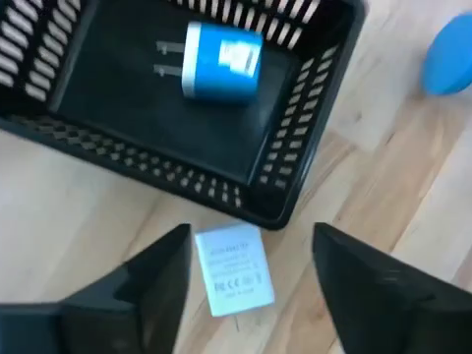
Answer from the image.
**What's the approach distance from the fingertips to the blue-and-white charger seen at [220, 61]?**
Roughly 0.070m ahead of the tips.

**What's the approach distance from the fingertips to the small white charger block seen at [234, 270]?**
Roughly 0.047m ahead of the tips.

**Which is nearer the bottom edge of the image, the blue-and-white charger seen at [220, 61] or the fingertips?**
The fingertips are closer to the bottom edge than the blue-and-white charger seen at [220, 61].

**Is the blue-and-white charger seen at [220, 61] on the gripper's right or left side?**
Hmm, left.

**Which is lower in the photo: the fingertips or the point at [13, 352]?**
In the photo, the point at [13, 352] appears lower than the fingertips.

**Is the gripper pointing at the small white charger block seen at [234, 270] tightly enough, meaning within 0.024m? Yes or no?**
No

